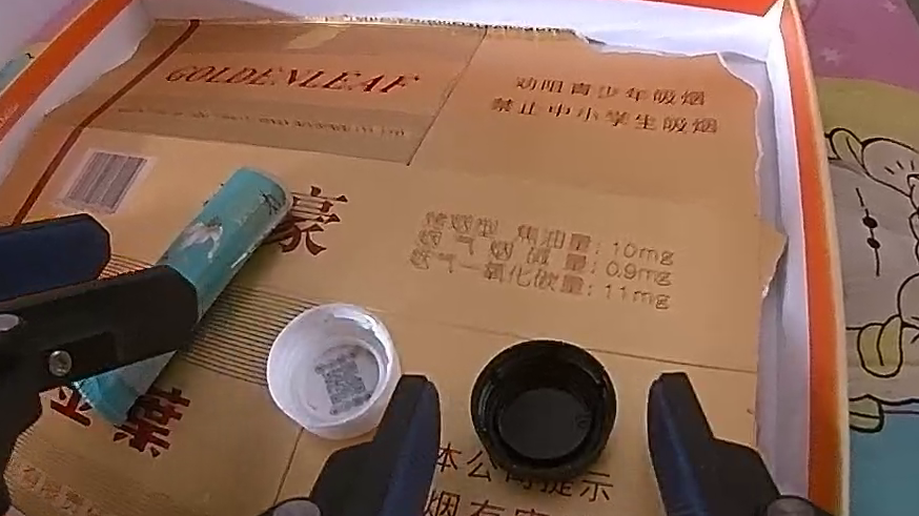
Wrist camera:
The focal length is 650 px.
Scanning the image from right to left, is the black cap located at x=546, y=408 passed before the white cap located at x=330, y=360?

yes

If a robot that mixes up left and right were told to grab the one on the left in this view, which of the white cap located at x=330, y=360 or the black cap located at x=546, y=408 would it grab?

the black cap

